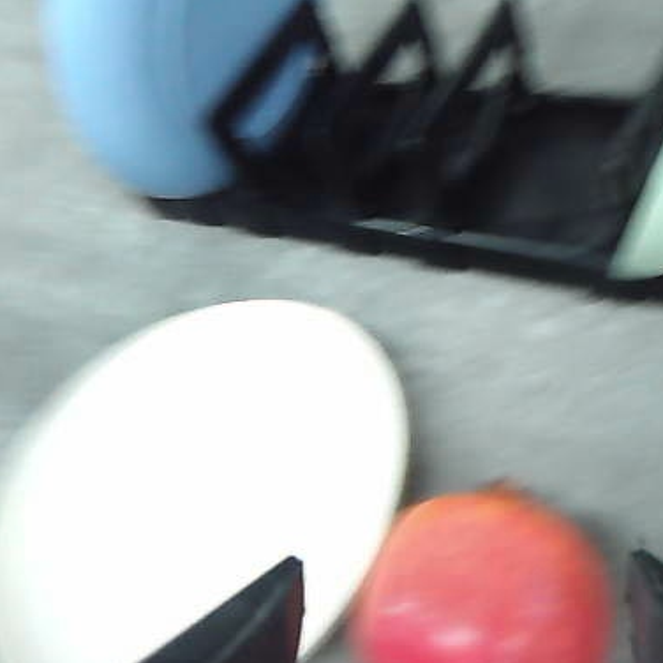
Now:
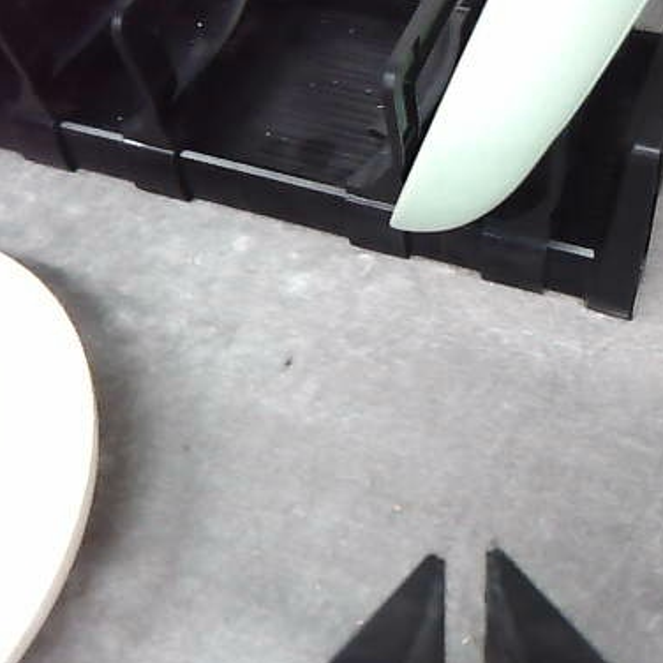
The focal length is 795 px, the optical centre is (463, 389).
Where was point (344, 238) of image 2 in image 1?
[585, 290]
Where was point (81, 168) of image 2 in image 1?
[380, 251]
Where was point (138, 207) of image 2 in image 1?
[423, 277]
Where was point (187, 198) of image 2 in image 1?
[459, 268]
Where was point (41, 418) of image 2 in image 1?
[358, 434]
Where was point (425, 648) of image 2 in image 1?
on the gripper
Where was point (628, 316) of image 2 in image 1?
out of view
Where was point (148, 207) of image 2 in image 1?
[431, 276]
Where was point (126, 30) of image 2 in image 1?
[420, 146]
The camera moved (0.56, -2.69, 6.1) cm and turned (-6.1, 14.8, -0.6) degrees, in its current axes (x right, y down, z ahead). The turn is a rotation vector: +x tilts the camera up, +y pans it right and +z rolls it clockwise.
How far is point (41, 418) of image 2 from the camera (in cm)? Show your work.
In image 1: (358, 434)
Lens distortion: small
With the camera's turn undone = (358, 434) rotated by (6.1, -14.8, 0.6) degrees = (136, 347)
Parallax in x = 136 - 41 = 95 px
Pixels from centre = 136 - 463 = -327 px
Depth = (focal length * move right - pixels from centre * move ahead) / parallax = (795 * 0.56 - (-327) * 6.1) / 95 = (445.2 - (-1994.7)) / 95 = 2439.9 / 95 = 25.7 cm
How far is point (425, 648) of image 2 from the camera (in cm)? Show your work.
In image 1: it moves with the camera, so can't triangulate
Depth ≈ 9.4 cm
